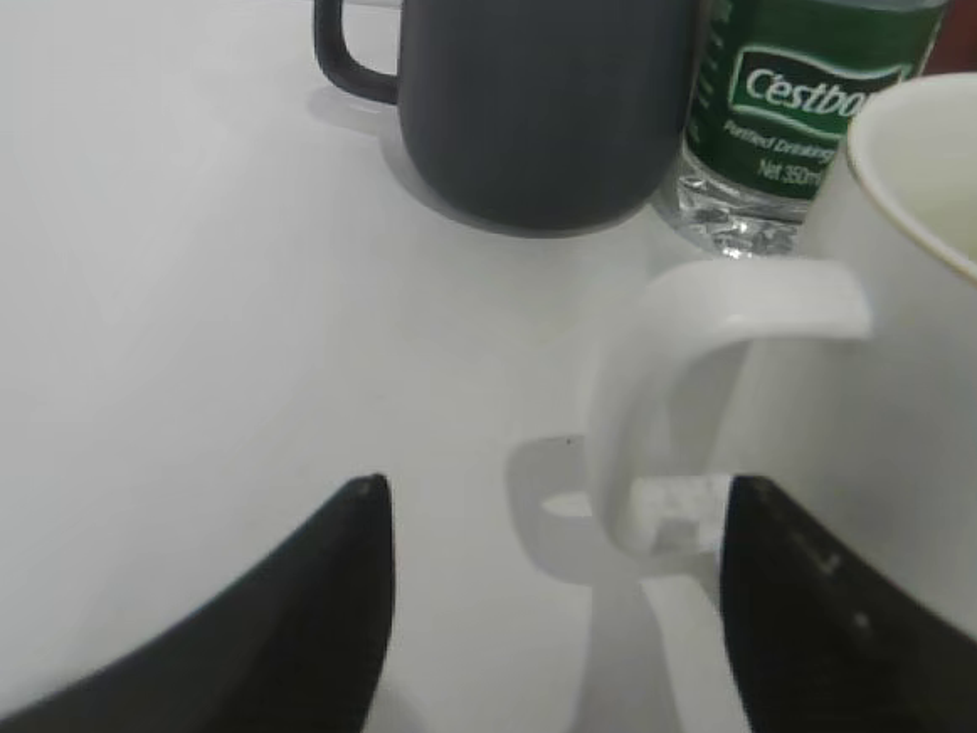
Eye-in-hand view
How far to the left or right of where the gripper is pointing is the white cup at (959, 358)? That's 48 millimetres right.
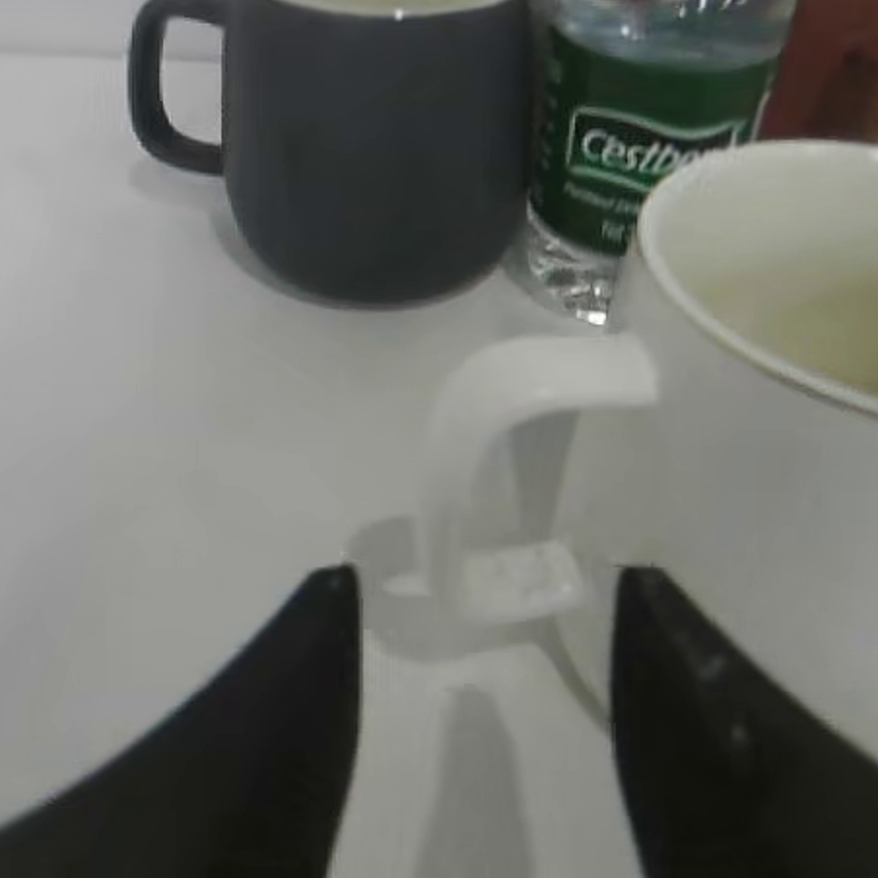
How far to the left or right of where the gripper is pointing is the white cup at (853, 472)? That's 46 millimetres right.
